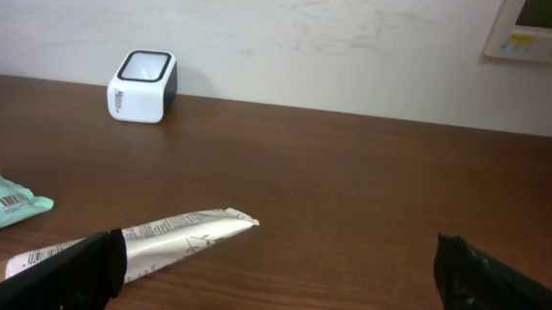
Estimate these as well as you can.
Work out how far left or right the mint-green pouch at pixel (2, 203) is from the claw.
10.3 in left
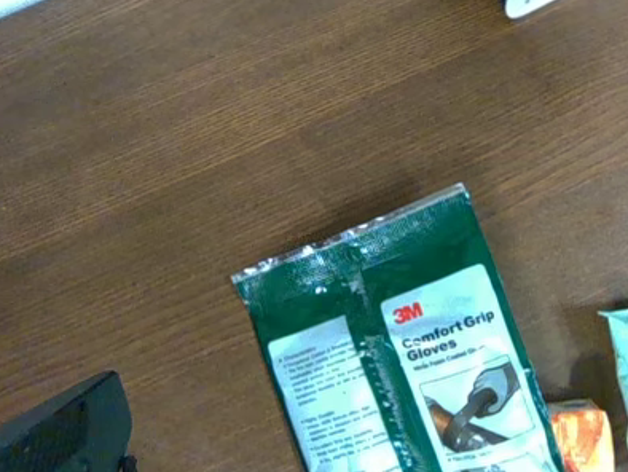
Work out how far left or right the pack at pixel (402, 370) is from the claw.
0.3 in right
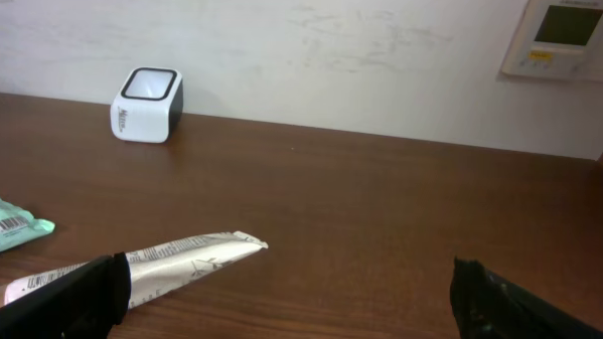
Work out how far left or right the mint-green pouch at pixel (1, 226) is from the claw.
10.3 in left
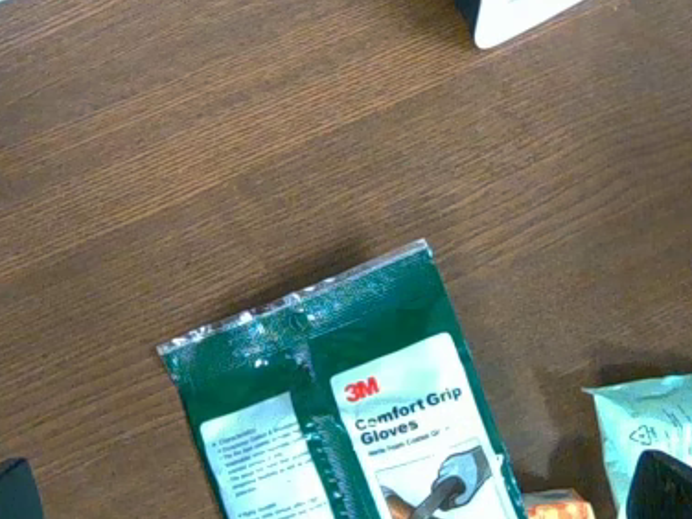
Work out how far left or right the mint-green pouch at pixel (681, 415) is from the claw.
6.3 in right
